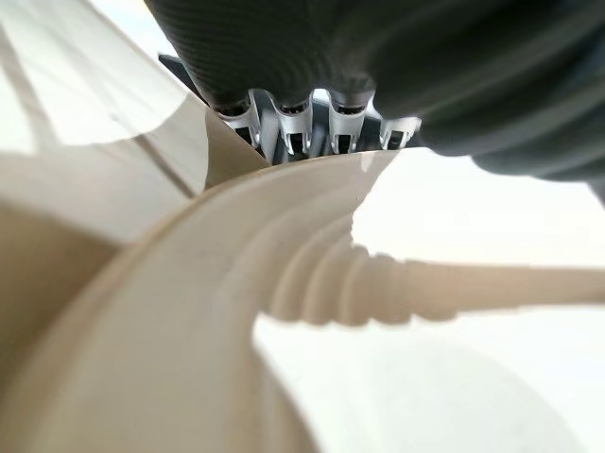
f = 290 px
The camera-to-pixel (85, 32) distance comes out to 12.8 cm.
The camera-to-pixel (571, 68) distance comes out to 6.8 cm.
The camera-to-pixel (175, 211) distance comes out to 11.6 cm.
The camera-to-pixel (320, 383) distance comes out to 11.8 cm.
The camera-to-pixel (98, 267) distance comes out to 9.1 cm.
